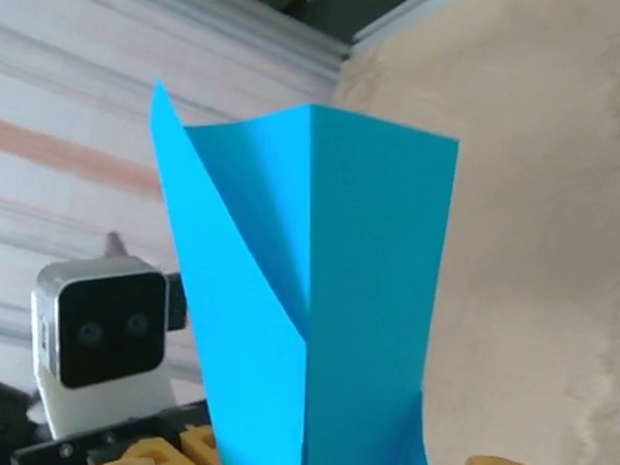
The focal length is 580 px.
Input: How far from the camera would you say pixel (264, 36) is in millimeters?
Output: 790
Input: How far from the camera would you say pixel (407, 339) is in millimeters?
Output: 151
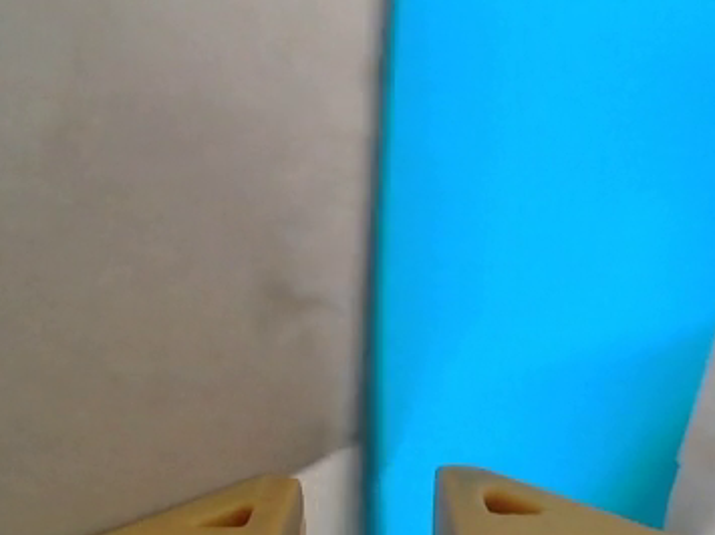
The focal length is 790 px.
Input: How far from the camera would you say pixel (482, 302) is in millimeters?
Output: 108
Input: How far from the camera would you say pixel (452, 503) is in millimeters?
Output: 83
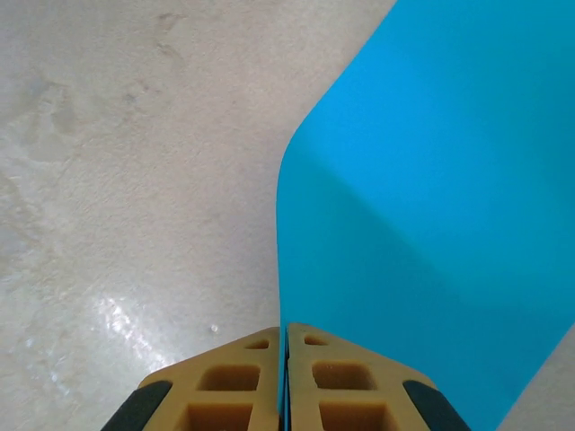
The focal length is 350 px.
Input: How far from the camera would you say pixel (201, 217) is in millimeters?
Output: 126
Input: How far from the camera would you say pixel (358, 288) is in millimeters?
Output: 112
